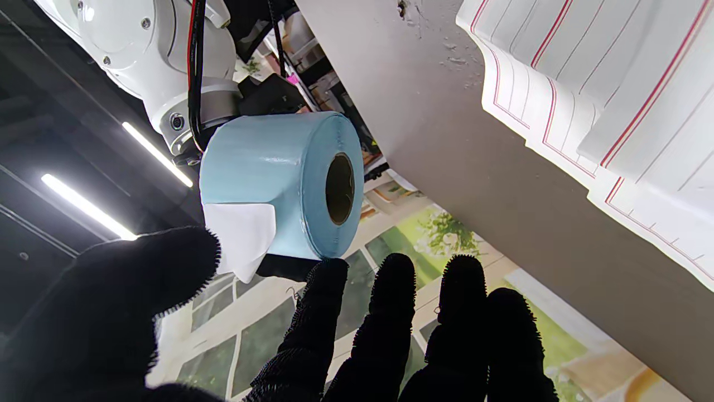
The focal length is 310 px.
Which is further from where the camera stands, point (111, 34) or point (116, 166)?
point (116, 166)

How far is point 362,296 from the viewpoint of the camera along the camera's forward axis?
0.644m

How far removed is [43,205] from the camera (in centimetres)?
251.9

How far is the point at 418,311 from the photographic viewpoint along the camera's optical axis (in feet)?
1.778

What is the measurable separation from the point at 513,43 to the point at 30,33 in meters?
4.314

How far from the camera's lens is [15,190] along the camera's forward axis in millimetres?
2385

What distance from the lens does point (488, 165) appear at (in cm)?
40.7

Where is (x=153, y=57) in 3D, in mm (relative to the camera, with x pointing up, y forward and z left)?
(118, 230, 149)

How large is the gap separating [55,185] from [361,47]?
316.4 cm

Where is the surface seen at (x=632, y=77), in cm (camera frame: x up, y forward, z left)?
(7.0, 15.5, -14.7)

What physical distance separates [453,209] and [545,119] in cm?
44.5

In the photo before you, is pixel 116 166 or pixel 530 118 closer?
pixel 530 118

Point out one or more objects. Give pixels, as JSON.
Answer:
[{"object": "roll", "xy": [278, 185]}, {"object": "white label", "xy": [241, 238]}]

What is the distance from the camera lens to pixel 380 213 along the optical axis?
2.861 ft

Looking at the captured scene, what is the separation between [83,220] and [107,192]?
0.598 meters

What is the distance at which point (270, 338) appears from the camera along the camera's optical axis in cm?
68.2

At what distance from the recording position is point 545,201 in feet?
1.109

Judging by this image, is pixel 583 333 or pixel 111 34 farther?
pixel 583 333
